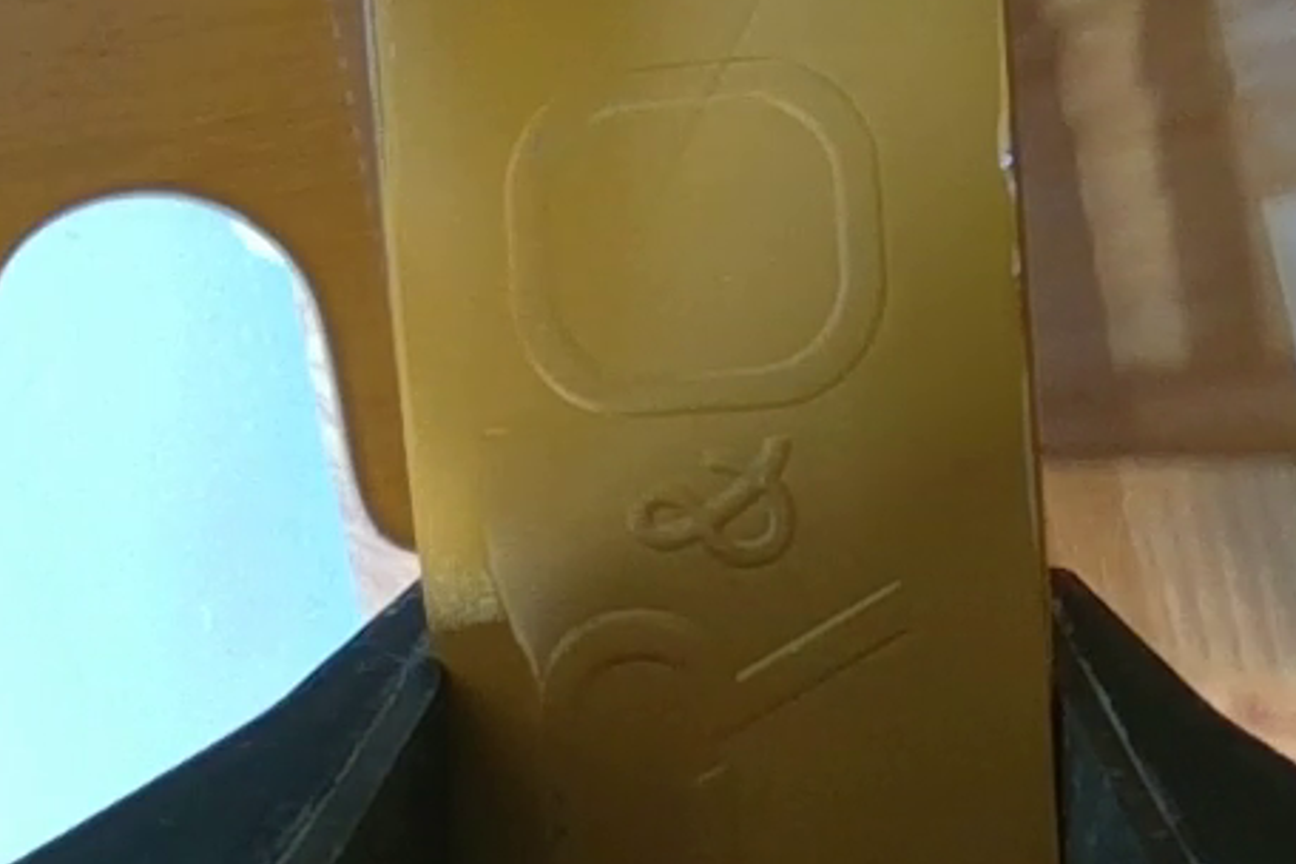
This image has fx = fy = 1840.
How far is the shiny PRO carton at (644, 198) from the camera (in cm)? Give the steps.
Actual size ≈ 3.8 cm
Endpoints: (384, 216), (1008, 173)
Apparent size = √((1008 − 384)² + (216 − 173)²) = 625 px
Depth = focal length × actual size ÷ apparent size = 1840 × 3.8 ÷ 625 = 11.2 cm
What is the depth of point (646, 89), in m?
0.112
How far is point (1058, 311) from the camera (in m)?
0.224
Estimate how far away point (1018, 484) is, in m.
0.110
